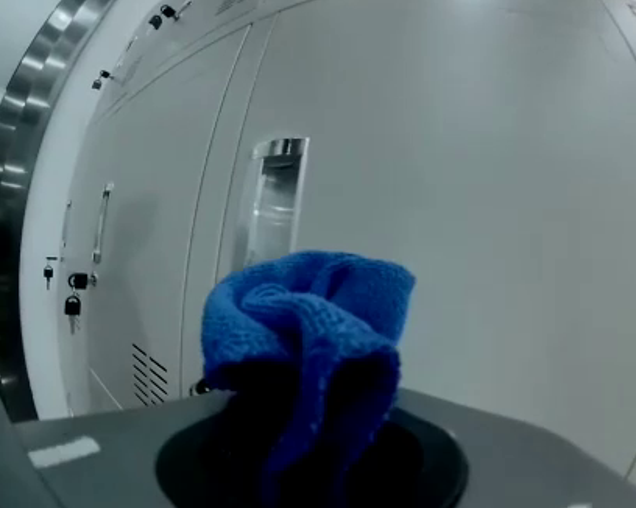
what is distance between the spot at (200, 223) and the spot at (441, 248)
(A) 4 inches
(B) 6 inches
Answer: B
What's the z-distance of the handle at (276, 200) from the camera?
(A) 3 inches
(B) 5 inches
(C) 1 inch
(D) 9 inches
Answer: B
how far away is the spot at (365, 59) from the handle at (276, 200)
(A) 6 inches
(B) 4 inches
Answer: B
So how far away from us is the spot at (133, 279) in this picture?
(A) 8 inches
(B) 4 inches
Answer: A
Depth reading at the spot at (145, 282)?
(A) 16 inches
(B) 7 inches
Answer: B
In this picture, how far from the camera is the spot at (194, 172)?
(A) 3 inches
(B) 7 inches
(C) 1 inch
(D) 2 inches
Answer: B
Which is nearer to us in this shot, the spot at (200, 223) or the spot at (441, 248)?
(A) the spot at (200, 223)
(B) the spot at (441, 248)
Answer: B
